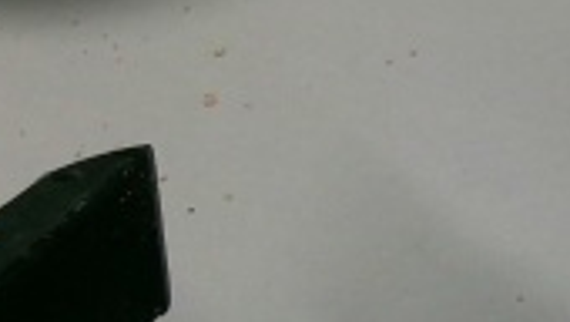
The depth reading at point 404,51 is fifteen centimetres.
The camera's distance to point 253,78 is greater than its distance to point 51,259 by nine centimetres.
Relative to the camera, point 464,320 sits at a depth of twelve centimetres.
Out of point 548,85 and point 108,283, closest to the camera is point 108,283.
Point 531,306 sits eleven centimetres from the camera.
